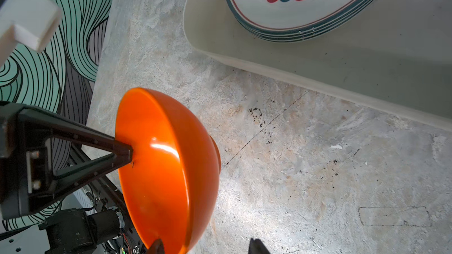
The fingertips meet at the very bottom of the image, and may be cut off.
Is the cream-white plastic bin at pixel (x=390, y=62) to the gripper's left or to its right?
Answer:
Right
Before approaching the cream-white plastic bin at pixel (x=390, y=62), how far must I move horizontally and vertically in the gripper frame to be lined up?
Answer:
Right: 19 cm, up: 7 cm
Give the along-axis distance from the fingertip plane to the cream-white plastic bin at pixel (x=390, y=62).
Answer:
15 cm
